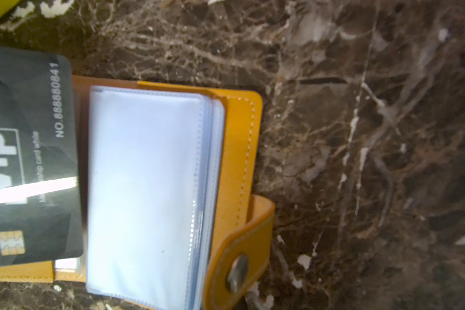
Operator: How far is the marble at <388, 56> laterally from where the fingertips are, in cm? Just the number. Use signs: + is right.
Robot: +6.2
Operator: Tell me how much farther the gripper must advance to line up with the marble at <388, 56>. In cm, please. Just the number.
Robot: 2.7
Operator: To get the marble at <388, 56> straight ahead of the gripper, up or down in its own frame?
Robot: up
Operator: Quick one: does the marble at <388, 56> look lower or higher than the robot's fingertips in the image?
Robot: higher
